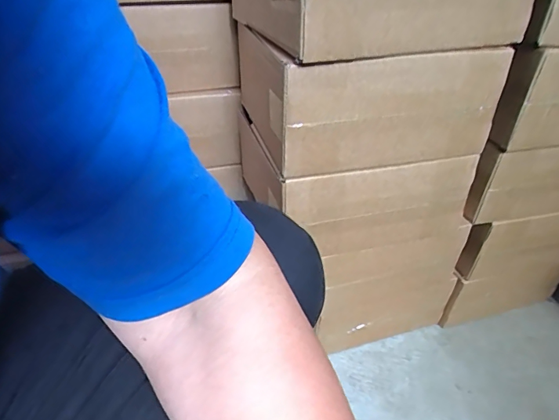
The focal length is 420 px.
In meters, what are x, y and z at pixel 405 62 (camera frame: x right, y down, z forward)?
(0.123, -0.143, 0.407)

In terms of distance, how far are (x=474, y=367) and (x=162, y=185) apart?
0.695 m

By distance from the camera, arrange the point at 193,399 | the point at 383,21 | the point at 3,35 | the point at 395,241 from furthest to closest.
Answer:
1. the point at 395,241
2. the point at 383,21
3. the point at 193,399
4. the point at 3,35

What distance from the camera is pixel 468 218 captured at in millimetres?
592

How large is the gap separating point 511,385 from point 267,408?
64.6 centimetres

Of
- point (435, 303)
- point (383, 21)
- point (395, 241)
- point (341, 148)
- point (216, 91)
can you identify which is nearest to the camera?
point (383, 21)

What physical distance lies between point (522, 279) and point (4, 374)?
0.742m

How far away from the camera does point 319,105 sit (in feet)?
1.365

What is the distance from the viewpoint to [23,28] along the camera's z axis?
0.157m

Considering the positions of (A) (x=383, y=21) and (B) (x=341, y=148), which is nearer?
(A) (x=383, y=21)

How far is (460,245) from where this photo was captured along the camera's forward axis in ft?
2.049

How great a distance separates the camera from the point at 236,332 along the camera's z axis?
0.206m

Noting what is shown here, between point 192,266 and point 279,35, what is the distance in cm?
29.1

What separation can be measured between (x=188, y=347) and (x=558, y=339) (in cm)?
78.3

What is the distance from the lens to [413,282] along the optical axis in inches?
25.61

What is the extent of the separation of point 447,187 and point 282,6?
29.0 cm

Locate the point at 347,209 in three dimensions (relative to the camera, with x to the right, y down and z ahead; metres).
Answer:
(0.081, -0.001, 0.500)

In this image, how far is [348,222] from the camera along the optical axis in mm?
513

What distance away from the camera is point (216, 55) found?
60.7 centimetres

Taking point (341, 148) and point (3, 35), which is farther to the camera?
point (341, 148)

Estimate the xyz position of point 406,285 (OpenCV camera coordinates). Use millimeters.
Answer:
(198, 117, 650)

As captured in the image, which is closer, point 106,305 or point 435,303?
point 106,305

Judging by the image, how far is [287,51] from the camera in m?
0.406
